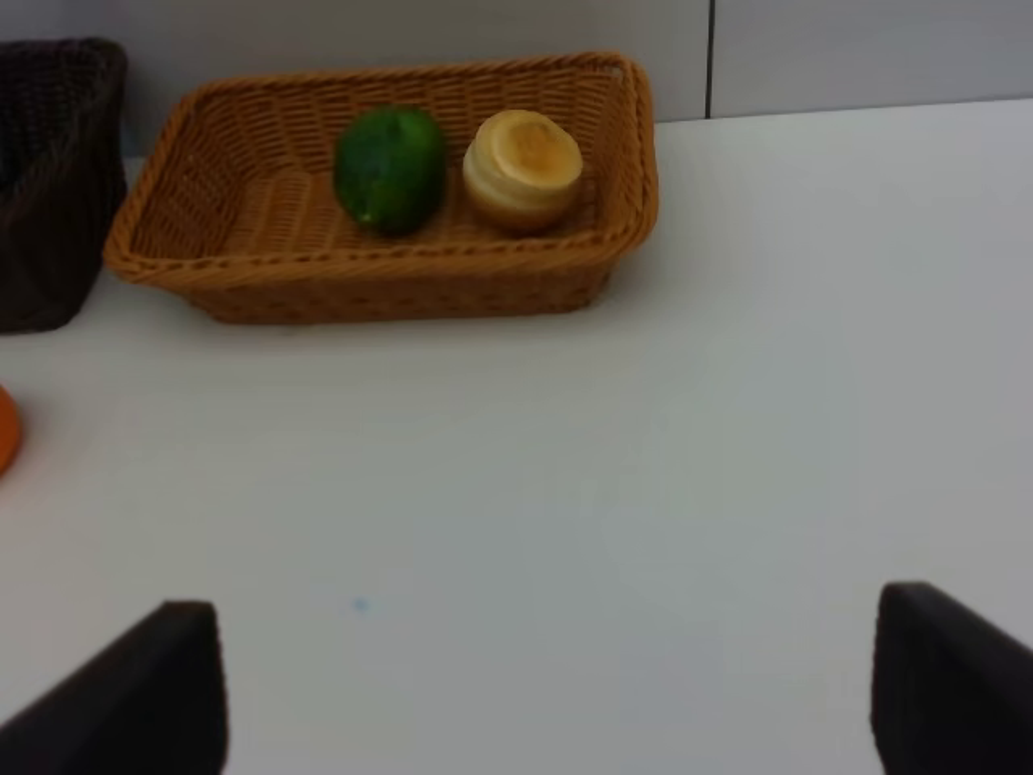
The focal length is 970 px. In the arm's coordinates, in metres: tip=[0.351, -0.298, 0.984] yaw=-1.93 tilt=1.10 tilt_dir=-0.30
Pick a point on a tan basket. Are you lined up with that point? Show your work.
Tan basket: at (386, 301)
Spot straight below the gripper: below the image
Error right in the image ≈ -0.106 m
Error up in the image ≈ 0.332 m
Image right, in the arm's axes = (cos(yaw), sin(yaw)) = (cos(-1.93), sin(-1.93)) = (-0.352, -0.936)
Image up, in the arm's axes = (-sin(yaw), cos(yaw)) = (0.936, -0.352)
Move = error right × image right + error up × image up = -0.106 × (-0.352, -0.936) + 0.332 × (0.936, -0.352) = (0.348, -0.018) m
New position = tip + move = (0.351, -0.298) + (0.348, -0.018) = (0.699, -0.316) m
Distance to move = √(0.348² + (-0.018)²) = 0.348 m
Lined up (within 0.02 m)? 0.348 ≥ 0.02, so no
